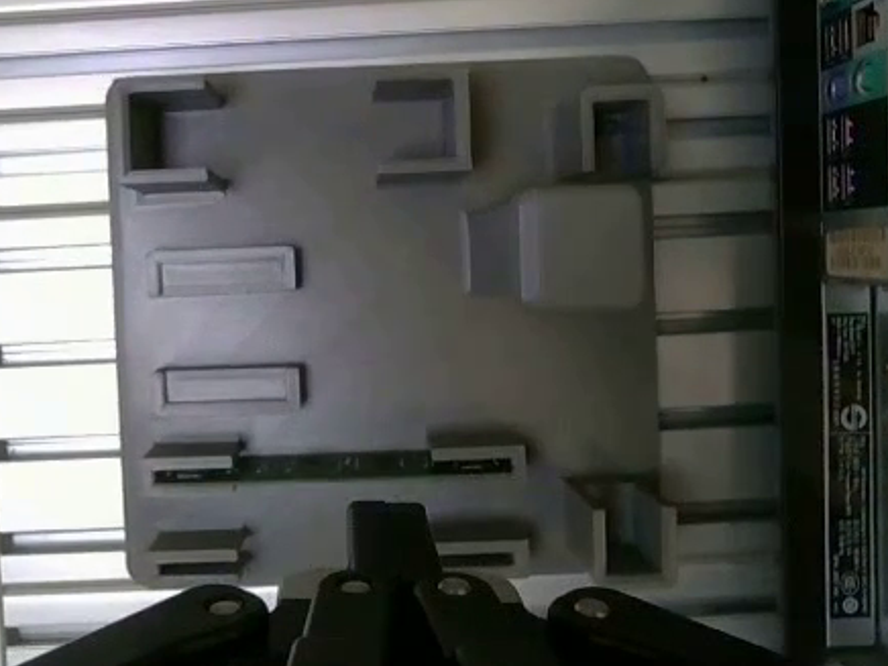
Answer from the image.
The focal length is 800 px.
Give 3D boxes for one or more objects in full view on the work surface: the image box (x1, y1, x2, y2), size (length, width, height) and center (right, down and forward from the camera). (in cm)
- gray plastic fixture board: [108, 59, 674, 585], [21.3, 20.0, 14.7], [-1.6, 0.1, 25.8] cm

